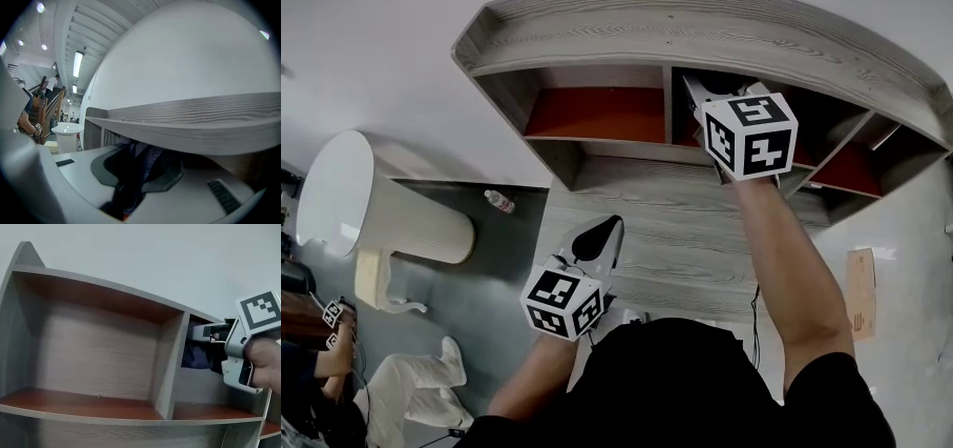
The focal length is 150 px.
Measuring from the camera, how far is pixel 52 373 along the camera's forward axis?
0.34m

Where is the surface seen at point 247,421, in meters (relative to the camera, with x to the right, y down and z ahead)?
(0.266, 0.211, 0.274)

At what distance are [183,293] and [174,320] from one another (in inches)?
6.48

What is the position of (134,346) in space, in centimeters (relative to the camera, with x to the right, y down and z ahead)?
(-1.5, 2.5, 38.2)

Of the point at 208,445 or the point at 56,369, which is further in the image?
the point at 208,445

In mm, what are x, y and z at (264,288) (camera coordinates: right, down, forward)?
(524, -249, 537)

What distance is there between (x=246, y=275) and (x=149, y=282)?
411 mm

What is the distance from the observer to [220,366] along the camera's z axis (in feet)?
0.83

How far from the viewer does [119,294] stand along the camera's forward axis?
27.4 centimetres

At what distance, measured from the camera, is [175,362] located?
26.2 cm

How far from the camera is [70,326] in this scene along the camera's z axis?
0.36 meters

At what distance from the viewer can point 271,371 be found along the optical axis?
0.535 ft

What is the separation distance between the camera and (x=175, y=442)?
36.8 centimetres

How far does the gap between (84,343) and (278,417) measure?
759 mm

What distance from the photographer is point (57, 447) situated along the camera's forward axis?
12.16 inches

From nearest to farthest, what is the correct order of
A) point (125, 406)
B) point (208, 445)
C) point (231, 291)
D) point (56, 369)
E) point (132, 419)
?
1. point (132, 419)
2. point (125, 406)
3. point (56, 369)
4. point (208, 445)
5. point (231, 291)

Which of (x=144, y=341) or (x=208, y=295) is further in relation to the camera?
(x=208, y=295)

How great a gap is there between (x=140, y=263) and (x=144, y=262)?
0.01 metres

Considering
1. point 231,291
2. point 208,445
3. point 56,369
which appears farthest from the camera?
point 231,291

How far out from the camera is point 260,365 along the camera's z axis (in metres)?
0.18

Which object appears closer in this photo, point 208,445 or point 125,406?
point 125,406

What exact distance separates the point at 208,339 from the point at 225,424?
0.39 meters

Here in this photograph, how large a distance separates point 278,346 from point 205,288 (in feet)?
1.10
